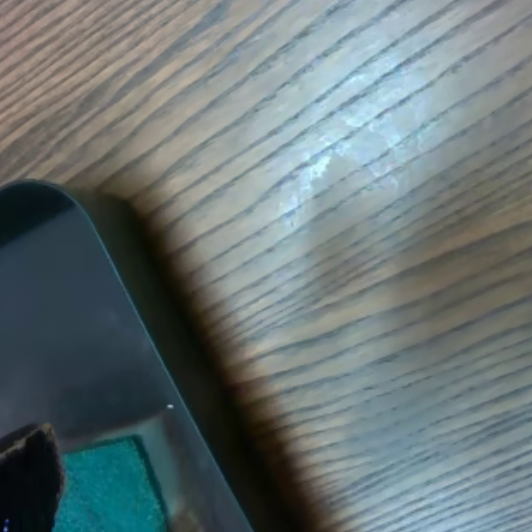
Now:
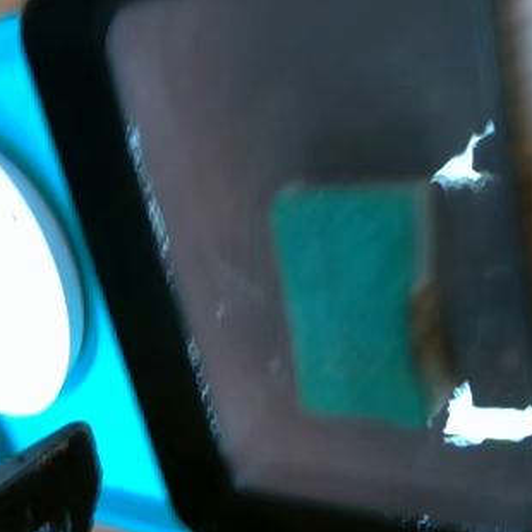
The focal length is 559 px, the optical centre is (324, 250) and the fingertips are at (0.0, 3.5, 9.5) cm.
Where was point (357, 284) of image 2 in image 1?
[121, 526]
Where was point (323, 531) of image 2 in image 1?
out of view
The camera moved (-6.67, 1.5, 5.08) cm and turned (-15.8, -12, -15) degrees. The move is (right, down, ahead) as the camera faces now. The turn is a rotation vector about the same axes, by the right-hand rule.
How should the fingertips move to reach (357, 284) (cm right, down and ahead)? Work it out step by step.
Same point in image 1: (121, 526)
Lens distortion: small
Without the rotation = (121, 526) rotated by (15.8, 12, 15) degrees = (219, 307)
Disparity in x = 219 - 357 = -138 px
Pixels from centre = 219 - 324 = -105 px
Depth = (focal length · move right - pixels from centre · move ahead) / disparity = (559 · (-6.67) - (-105) · 5.08) / (-138) = (-3728.53 - (-533.4)) / (-138) = -3195.13 / (-138) = 23.2 cm
Right of the camera = (x - centre x) · depth / focal length = (357 - 324) · 23.2 / 559 = 1.4 cm
Down from the camera = (y - centre y) · depth / focal length = (284 - 250) · 23.2 / 559 = 1.4 cm
From the fingertips = (right, down, depth) - fingertips = (1.4, 1.4, 23.2) - (0.0, 3.5, 9.5) = (1.4, -2.1, 13.7) cm
Would closing now pinch that exact spot? no
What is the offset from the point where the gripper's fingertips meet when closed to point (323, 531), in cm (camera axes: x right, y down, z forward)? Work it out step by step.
Same point in image 1: out of view, so can't triangulate
Estimated depth ≈ 27.8 cm
Right of the camera = (x - centre x) · depth / focal length = (323 - 324) · 27.8 / 559 = 0.0 cm
Down from the camera = (y - centre y) · depth / focal length = (531 - 250) · 27.8 / 559 = 14.0 cm
From the fingertips = (right, down, depth) - fingertips = (0.0, 14.0, 27.8) - (0.0, 3.5, 9.5) = (0.0, 10.5, 18.3) cm
Would closing now pinch that exact spot? no
